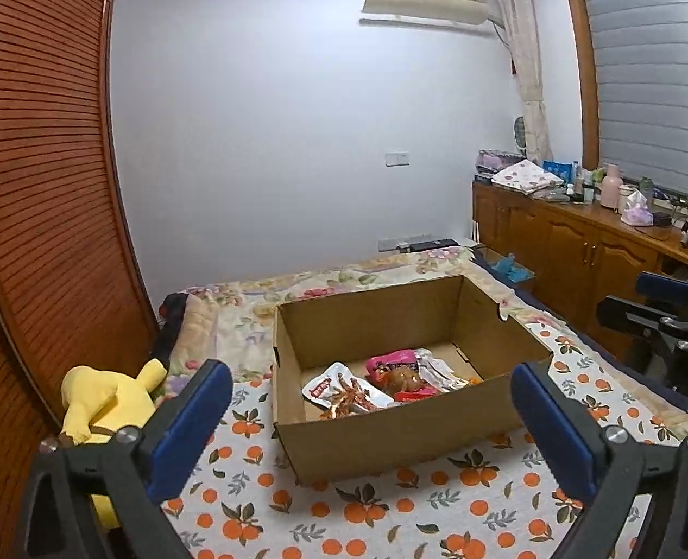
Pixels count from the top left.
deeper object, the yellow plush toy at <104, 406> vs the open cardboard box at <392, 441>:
yellow plush toy
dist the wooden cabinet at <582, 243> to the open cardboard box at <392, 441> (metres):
1.56
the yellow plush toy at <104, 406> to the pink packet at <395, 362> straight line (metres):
0.58
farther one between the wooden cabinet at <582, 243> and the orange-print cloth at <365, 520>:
wooden cabinet
